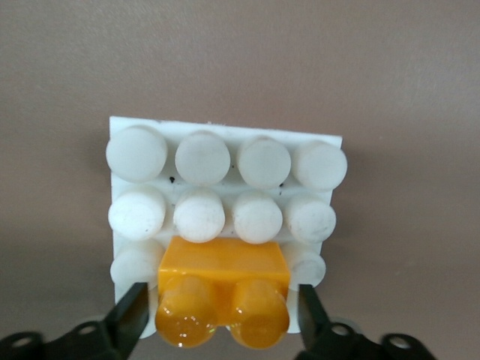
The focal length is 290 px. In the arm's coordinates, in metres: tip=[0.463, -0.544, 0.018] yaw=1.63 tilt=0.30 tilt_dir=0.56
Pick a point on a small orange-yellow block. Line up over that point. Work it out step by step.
Small orange-yellow block: pixel (219, 281)
Spot straight below the gripper: (224, 293)
Offset right in the picture ≈ -0.003 m
Offset up in the picture ≈ 0.026 m
Picture right, in the arm's axes = (cos(yaw), sin(yaw)) = (cos(1.63), sin(1.63)) = (-0.059, 0.998)
Picture up, in the arm's axes = (-sin(yaw), cos(yaw)) = (-0.998, -0.059)
Move = offset right · picture right + offset up · picture up = -0.003 · (-0.059, 0.998) + 0.026 · (-0.998, -0.059) = (-0.026, -0.005) m
New position = tip + move = (0.463, -0.544) + (-0.026, -0.005) = (0.437, -0.549) m
Length of the move = √((-0.026)² + (-0.005)²) = 0.026 m
Already lined up (within 0.02 m)? 0.026 ≥ 0.02, so no
